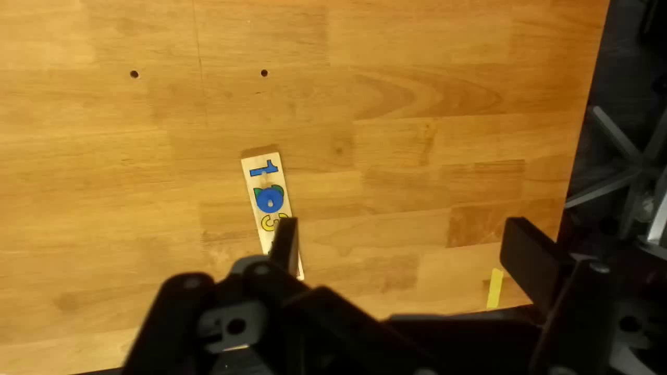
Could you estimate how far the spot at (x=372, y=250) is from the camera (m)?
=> Its depth is about 0.626 meters.
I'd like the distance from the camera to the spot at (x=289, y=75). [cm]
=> It's 50.9 centimeters away.
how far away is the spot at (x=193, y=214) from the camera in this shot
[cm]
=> The depth is 55.0 centimeters.
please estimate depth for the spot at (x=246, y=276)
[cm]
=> About 11.1 centimeters.
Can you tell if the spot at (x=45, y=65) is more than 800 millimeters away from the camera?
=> no
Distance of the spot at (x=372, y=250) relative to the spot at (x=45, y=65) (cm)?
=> Looks like 50.6 centimeters.
